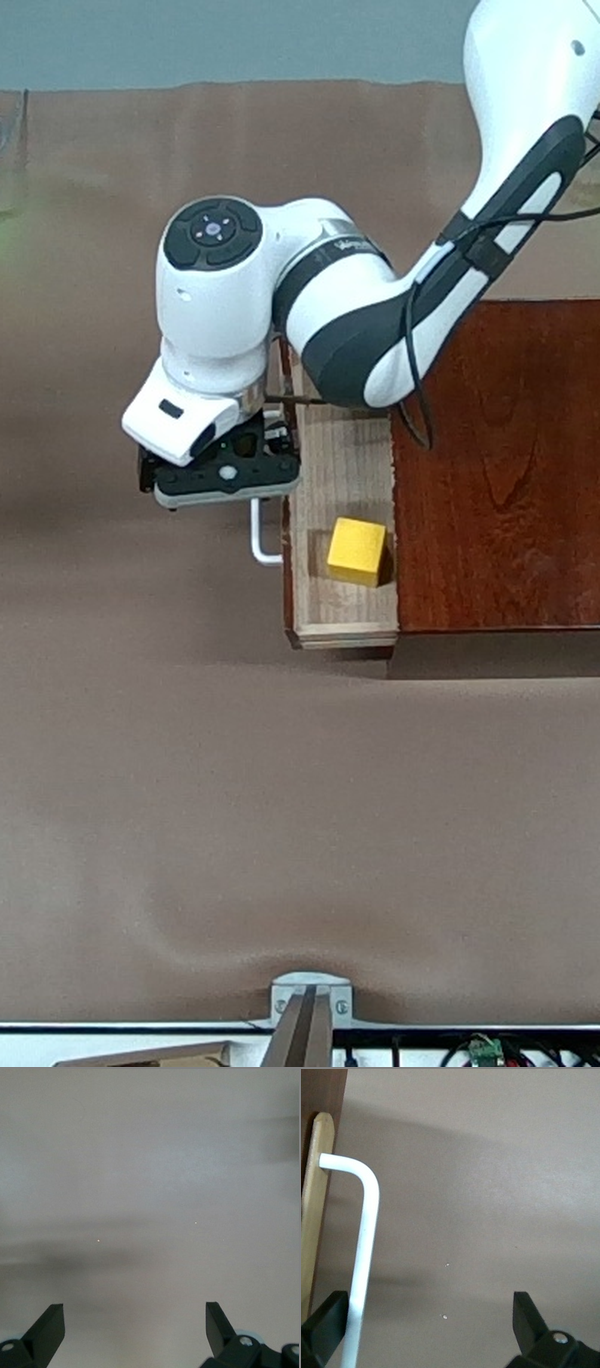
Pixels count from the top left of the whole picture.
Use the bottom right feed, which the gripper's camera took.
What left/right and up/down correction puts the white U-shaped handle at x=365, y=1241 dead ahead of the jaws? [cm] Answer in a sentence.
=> To center the white U-shaped handle at x=365, y=1241 on the tool axis, the gripper moves 3.0 cm to the left and 4.6 cm up.
